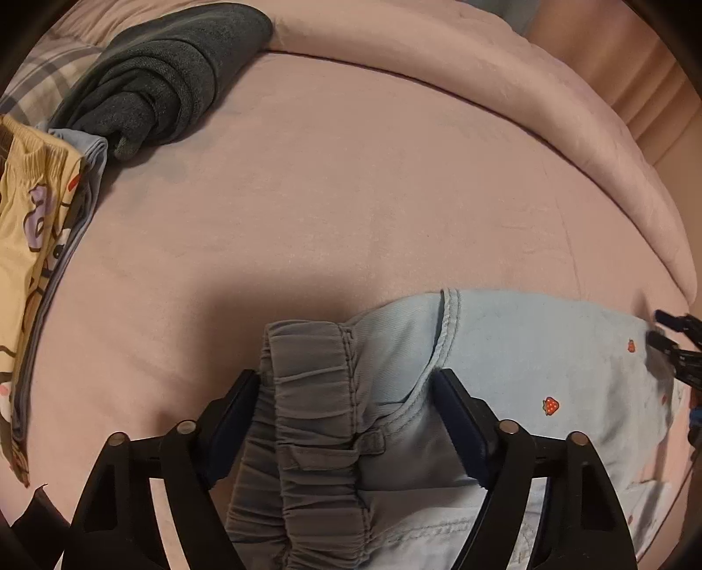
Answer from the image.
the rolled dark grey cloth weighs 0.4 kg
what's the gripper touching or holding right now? light blue denim clothing
Length of the straight line joining the point at column 290, row 439 and the pink bed at column 351, row 176? Roughly is fine. 14 centimetres
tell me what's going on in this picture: a robot gripper is at some light blue denim clothing with little red strawberries on a pink bed, with a rolled dark grey cloth and a folded yellow garment nearby.
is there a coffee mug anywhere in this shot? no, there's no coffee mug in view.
I need to know if the pink bed at column 351, row 176 is closer than 20 centimetres to the camera. yes
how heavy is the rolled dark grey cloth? 0.4 kg
Please tell me the depth of the point at column 317, row 513 as seen from the camera. Roughly is fine. 8 centimetres
